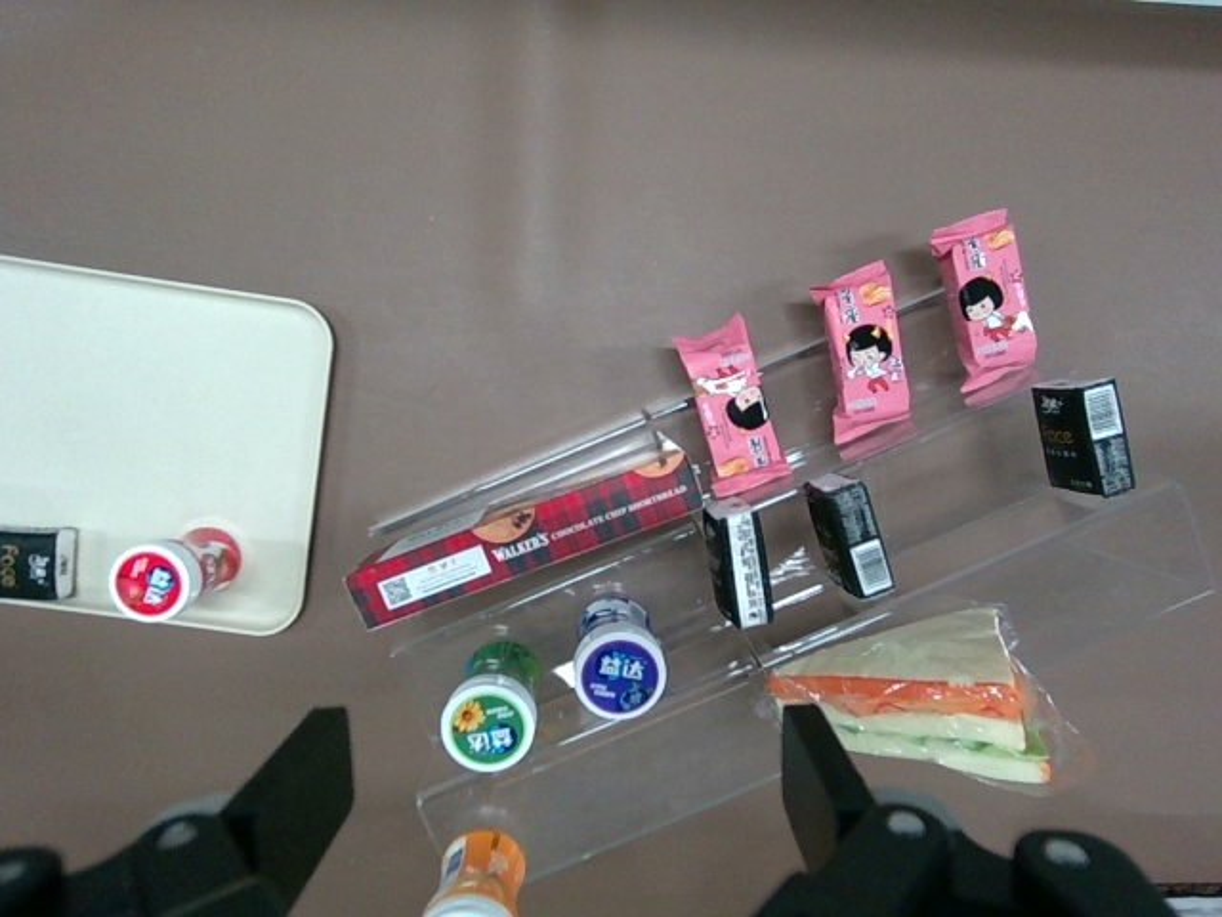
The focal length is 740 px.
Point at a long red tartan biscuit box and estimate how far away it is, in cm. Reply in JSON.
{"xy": [526, 541], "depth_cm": 48.2}
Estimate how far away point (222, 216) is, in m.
0.563
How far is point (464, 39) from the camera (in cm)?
56.2
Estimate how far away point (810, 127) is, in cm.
57.8
